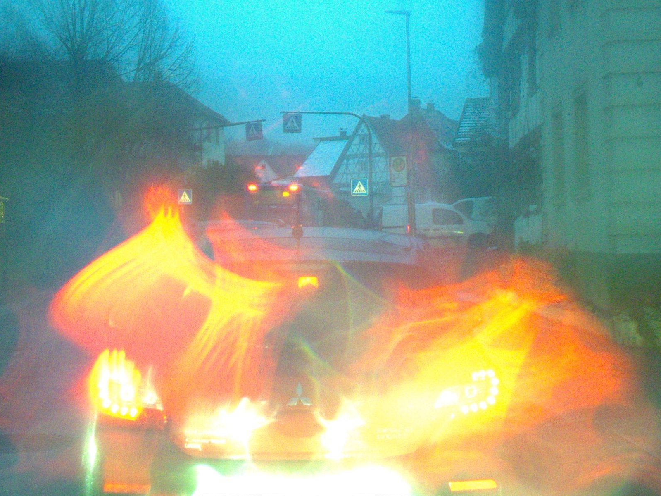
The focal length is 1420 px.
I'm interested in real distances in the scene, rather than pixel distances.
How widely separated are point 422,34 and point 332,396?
29.4 meters

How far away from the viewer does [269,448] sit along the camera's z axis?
4.90m

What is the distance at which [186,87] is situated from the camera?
47711 millimetres

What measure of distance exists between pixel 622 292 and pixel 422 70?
1912 centimetres

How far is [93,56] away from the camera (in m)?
47.9

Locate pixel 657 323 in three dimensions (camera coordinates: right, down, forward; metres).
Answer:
(3.37, 0.77, 14.64)

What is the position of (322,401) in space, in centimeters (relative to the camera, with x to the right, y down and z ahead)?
(-3, 53, 490)

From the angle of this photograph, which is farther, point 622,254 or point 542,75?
point 542,75

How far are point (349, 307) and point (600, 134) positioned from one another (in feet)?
49.9

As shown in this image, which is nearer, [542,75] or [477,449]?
[477,449]

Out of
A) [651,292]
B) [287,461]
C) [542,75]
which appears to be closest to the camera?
[287,461]

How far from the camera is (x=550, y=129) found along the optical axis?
87.2ft

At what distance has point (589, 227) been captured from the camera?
776 inches

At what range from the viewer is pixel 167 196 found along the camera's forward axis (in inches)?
2842

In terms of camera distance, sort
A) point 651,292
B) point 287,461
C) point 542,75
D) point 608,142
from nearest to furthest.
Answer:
point 287,461 < point 651,292 < point 608,142 < point 542,75

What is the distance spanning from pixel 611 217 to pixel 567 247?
461 cm

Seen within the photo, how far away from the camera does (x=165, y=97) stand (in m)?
47.6

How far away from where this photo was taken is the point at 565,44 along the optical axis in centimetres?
2210

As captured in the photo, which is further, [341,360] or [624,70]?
[624,70]

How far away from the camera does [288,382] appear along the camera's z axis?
4.88m

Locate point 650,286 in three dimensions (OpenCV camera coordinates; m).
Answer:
(3.30, 0.40, 14.65)

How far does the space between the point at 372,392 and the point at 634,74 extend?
1239 cm

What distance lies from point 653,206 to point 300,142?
47100mm
